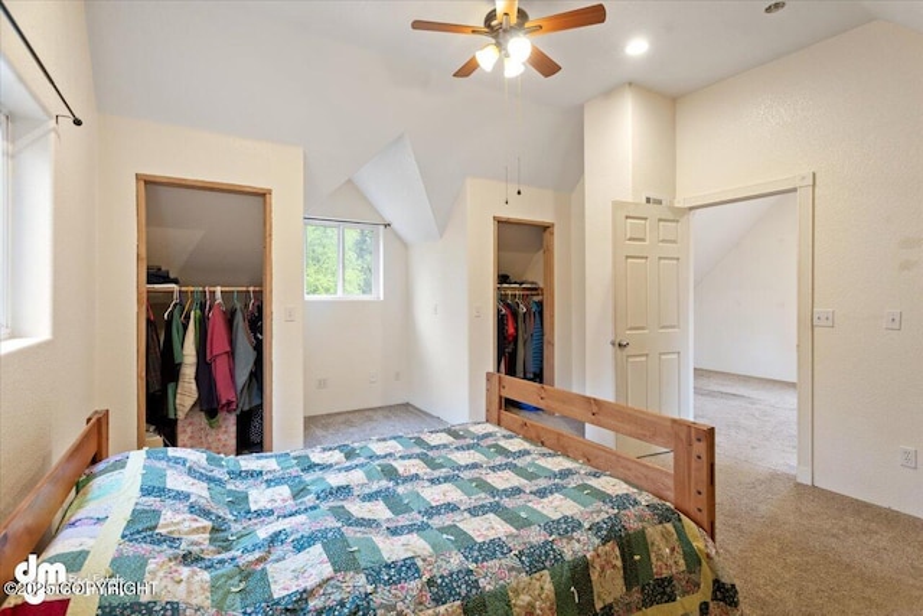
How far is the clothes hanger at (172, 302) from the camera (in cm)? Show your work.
Edges: (178, 285), (166, 319)
True size ≈ 25.3 cm
Apparent size = sqrt((178 - 166)^2 + (319 - 285)^2) = 36 px
Focal length ≈ 440 px
Depth = focal length * true size / apparent size = 440 * 25.3 / 36 = 309.2 cm
